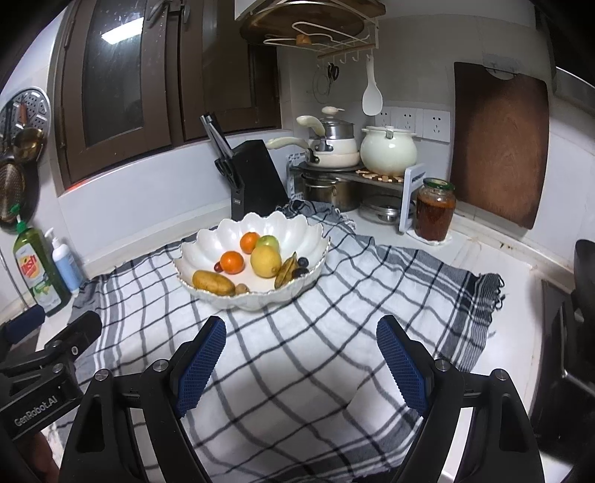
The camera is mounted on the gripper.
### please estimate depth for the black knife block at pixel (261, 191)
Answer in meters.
0.610

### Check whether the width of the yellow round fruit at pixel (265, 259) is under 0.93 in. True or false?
False.

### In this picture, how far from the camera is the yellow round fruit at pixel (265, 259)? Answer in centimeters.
38.6

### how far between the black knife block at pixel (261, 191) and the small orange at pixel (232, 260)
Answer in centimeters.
27.5

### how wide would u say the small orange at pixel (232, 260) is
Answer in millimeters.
45

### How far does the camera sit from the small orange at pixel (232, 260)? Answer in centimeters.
40.7

